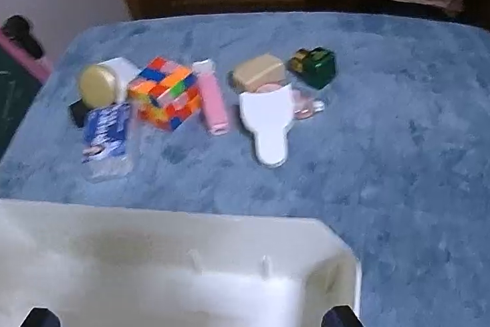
how far away is the colour cube at pixel 166,93 from the camera in this shot
A) 413 mm
B) 817 mm
=> A)
the colour cube at pixel 166,93, width
A) 53 mm
B) 75 mm
=> B)
What's the camera depth reading for the white tray?
A) 329 mm
B) 560 mm
C) 953 mm
D) 1621 mm
=> A)
